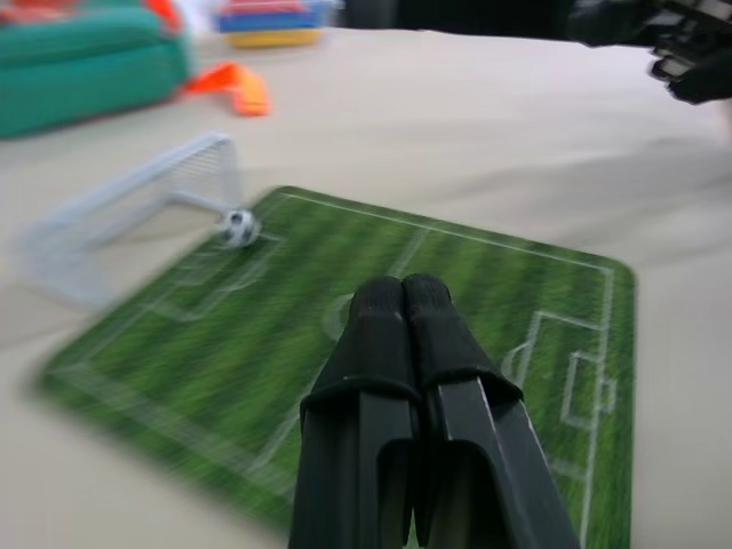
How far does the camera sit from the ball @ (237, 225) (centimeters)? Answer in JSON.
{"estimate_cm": 28.0}
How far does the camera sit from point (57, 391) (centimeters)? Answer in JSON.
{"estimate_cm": 19.4}
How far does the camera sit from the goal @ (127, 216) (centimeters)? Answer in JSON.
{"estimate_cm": 31.1}
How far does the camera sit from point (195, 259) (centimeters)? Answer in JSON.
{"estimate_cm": 27.0}
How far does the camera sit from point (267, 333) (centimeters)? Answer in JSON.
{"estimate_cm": 21.7}
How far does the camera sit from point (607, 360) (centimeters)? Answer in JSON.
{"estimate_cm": 19.2}
